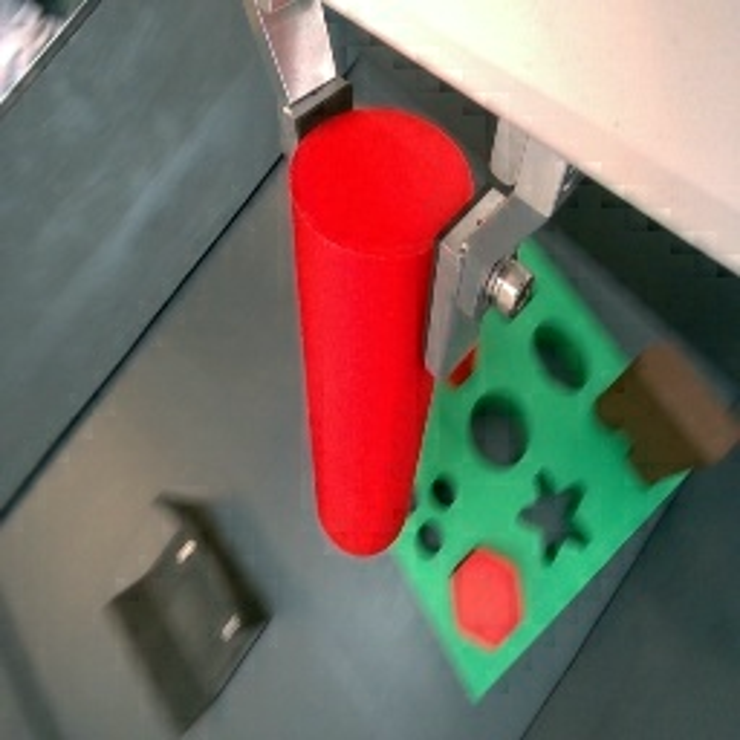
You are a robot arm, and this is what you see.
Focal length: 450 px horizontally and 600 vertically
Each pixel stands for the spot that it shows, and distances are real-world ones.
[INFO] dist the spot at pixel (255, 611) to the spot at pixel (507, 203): 39cm
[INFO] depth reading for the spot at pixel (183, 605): 45cm
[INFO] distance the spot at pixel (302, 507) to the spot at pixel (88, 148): 37cm
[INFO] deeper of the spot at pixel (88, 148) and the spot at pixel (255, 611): the spot at pixel (88, 148)
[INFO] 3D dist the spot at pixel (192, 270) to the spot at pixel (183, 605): 28cm
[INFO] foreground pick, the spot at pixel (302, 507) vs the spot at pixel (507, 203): the spot at pixel (507, 203)
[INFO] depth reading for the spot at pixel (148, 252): 52cm
